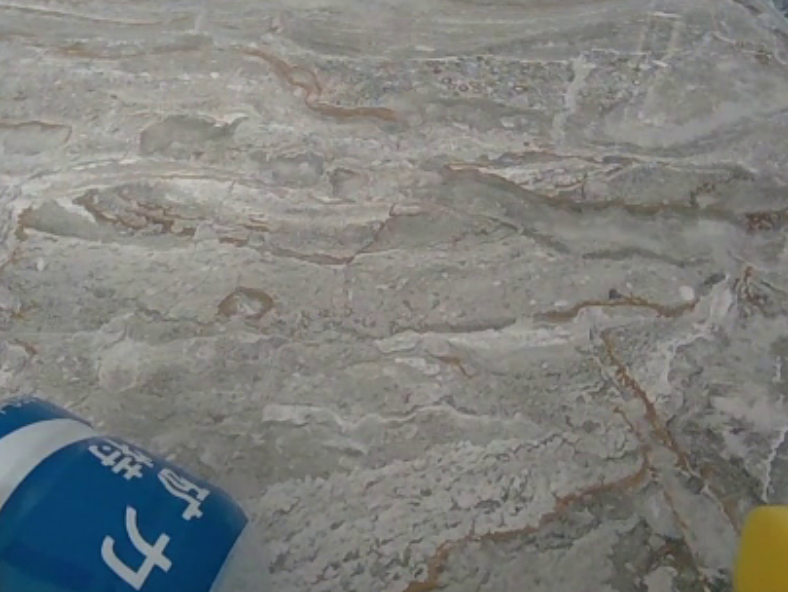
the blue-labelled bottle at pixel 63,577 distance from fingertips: 40 mm
